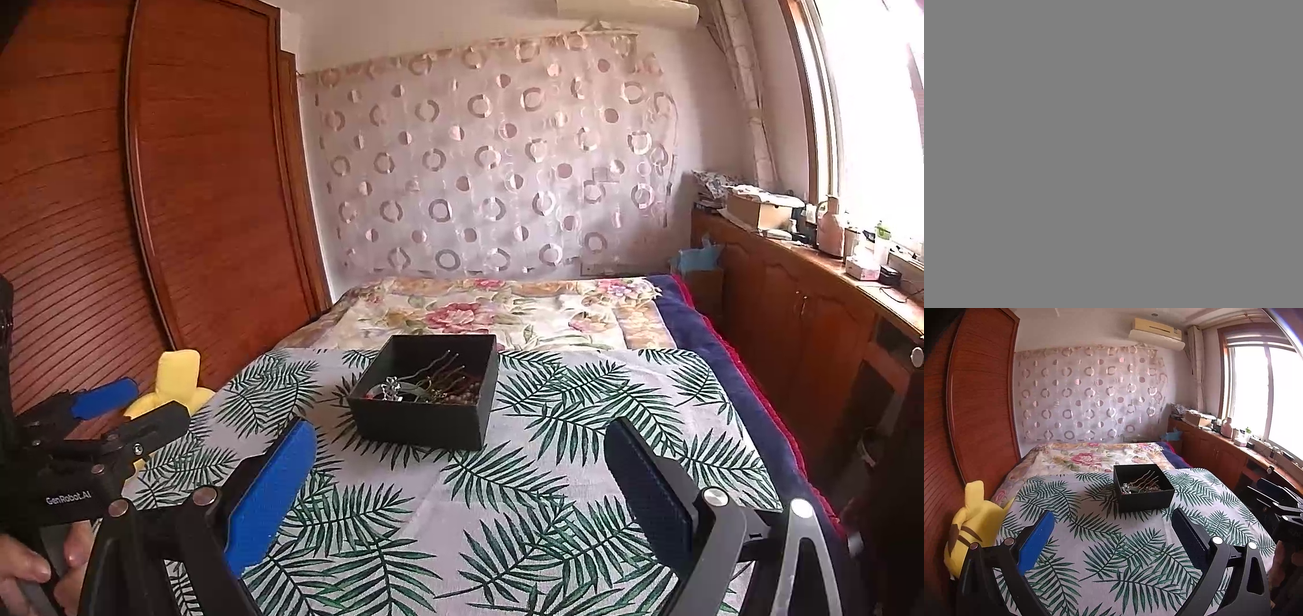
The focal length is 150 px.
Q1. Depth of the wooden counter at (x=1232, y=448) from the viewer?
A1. 4 feet

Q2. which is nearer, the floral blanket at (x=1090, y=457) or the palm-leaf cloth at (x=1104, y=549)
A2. The palm-leaf cloth

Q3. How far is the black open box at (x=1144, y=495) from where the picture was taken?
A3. 1 foot

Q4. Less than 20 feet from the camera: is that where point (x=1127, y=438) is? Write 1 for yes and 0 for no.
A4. 1

